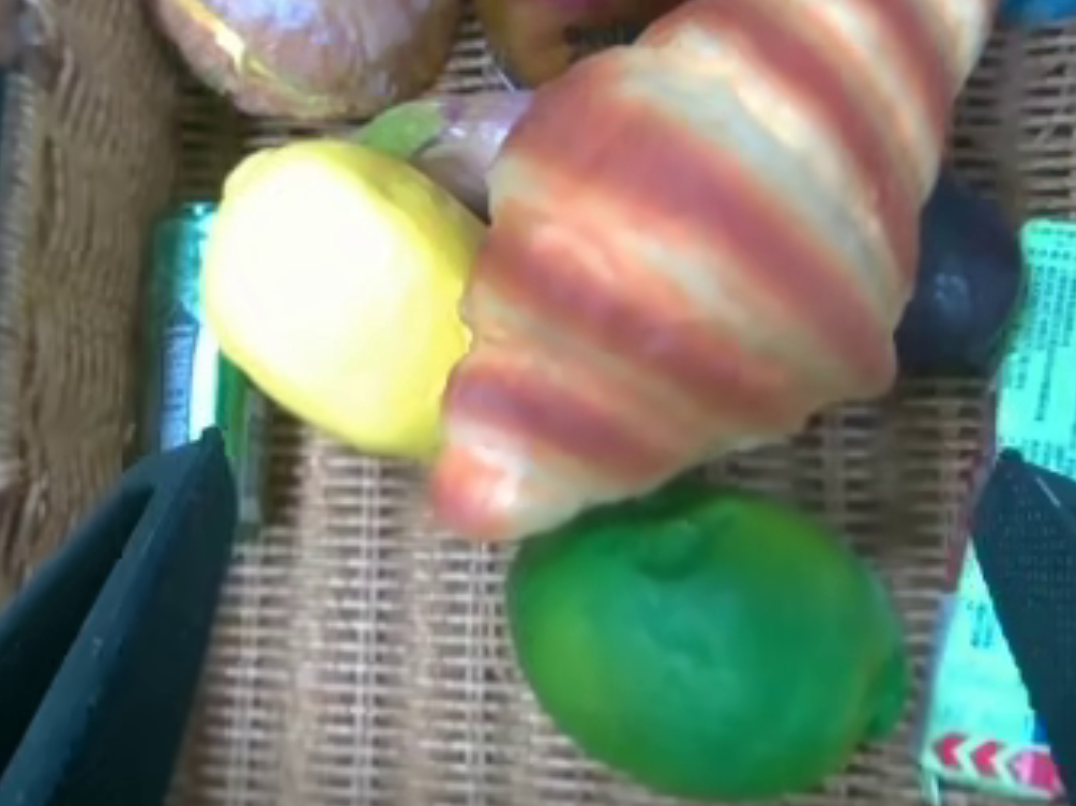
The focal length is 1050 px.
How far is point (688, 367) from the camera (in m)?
0.178
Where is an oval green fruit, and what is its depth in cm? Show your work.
Location: (708, 634)
Edge pixels: (541, 703), (882, 590)
Size in the image = √((882 - 541)² + (703 - 590)²) = 359 px
Real size ≈ 7.1 cm
Distance = focal length × real size / size in the image = 1050 × 7.1 / 359 = 20.8 cm
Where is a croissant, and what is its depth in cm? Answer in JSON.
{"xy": [714, 168], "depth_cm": 17.1}
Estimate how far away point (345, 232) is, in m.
0.212
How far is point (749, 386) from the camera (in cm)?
18.1
